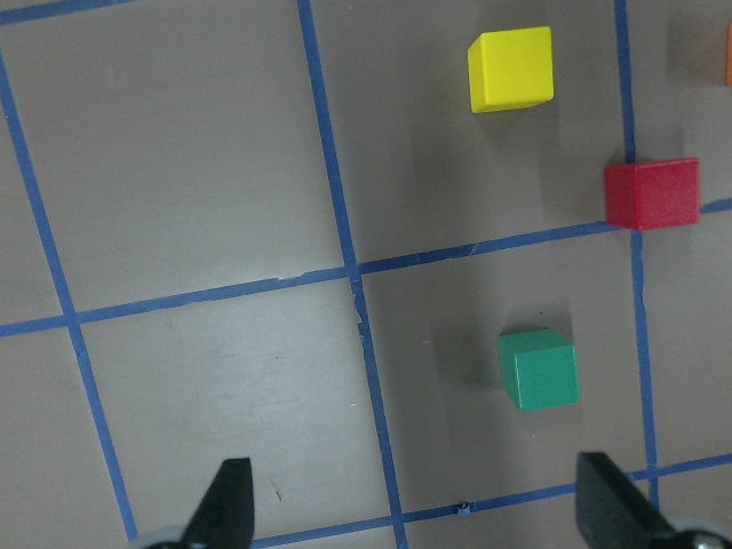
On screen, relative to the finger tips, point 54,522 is lower.
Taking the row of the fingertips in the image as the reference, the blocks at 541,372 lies above it.
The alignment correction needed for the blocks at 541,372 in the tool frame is 121 mm to the right and 47 mm down.
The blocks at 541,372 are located 286 mm from the end effector's fingertips.
